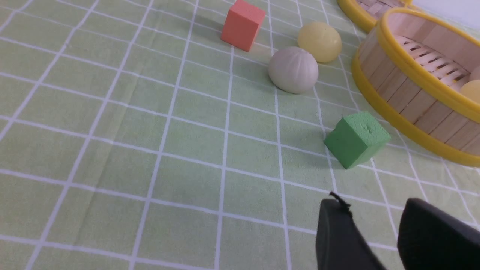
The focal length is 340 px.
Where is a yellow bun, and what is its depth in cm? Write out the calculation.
Pixel: (319, 36)
Edges: (303, 26), (338, 55)
Span in pixels = sqrt((338 - 303)^2 + (55 - 26)^2) = 45 px
Real span ≈ 5.4 cm
Distance = focal length * real span / span in pixels = 340 * 5.4 / 45 = 40.8 cm
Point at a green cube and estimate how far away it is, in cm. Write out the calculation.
Pixel: (359, 136)
Edges: (335, 157), (376, 120)
Span in pixels = sqrt((376 - 335)^2 + (157 - 120)^2) = 55 px
Real span ≈ 4.8 cm
Distance = focal length * real span / span in pixels = 340 * 4.8 / 55 = 29.7 cm
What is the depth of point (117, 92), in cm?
26.9
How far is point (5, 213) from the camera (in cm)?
18.2
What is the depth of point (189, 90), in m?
0.300
